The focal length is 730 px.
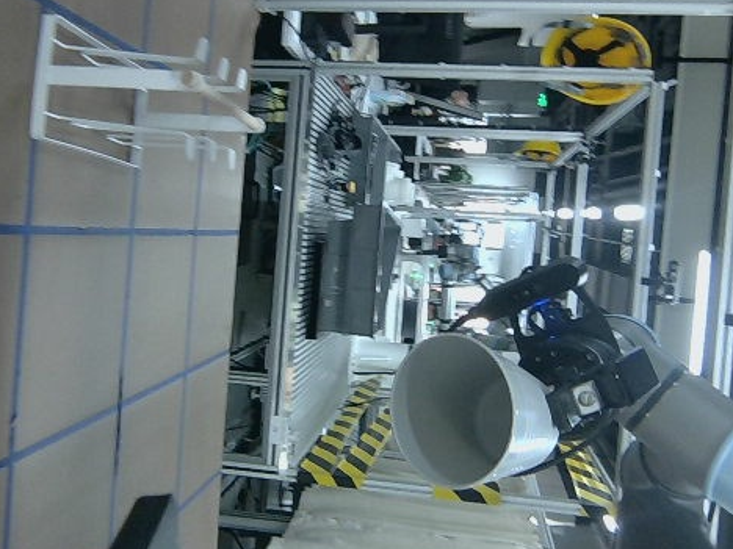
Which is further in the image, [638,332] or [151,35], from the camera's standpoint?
[151,35]

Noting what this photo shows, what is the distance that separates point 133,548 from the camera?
0.406 feet

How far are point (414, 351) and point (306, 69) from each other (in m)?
1.71

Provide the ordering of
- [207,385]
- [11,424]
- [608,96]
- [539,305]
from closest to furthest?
[539,305] → [11,424] → [207,385] → [608,96]

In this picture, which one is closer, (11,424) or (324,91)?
(11,424)

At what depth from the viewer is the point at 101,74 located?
2.353 ft

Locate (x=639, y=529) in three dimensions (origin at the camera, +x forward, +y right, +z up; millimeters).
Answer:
(142, 52, -48)

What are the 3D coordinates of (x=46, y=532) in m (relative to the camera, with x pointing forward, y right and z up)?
(0.830, -0.366, -0.296)

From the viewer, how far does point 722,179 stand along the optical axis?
1.31m

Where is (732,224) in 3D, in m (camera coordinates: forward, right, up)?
(1.293, 0.640, 0.088)

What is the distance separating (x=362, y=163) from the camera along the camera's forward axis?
8.029ft

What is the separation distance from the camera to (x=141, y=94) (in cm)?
95.9

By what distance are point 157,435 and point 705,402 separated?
0.81m

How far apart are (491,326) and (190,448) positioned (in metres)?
0.85

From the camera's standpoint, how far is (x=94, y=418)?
36.30 inches

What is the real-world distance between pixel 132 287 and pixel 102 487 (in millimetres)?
268

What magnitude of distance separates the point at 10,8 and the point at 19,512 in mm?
520

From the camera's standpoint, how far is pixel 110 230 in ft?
3.02

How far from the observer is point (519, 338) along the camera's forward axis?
0.54m

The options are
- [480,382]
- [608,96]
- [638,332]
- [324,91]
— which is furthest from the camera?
[324,91]

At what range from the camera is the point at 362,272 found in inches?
85.35

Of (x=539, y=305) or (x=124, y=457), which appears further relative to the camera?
(x=124, y=457)

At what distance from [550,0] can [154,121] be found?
0.82 metres
